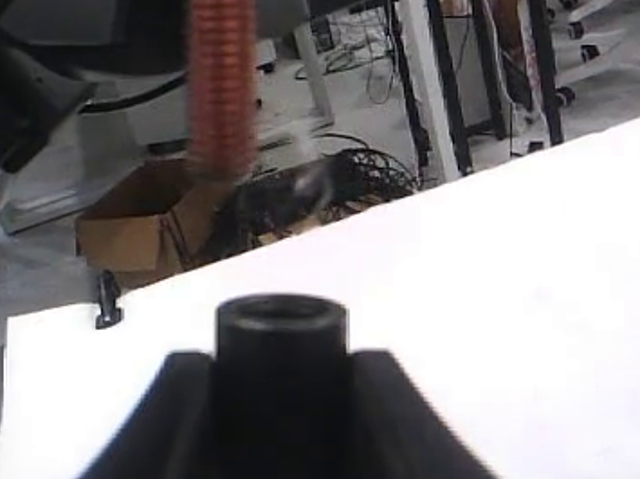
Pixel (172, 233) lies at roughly 196 cm from the camera.
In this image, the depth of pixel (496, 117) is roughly 242 cm.
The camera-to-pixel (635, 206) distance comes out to 63 cm.
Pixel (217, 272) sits 70 cm from the camera.
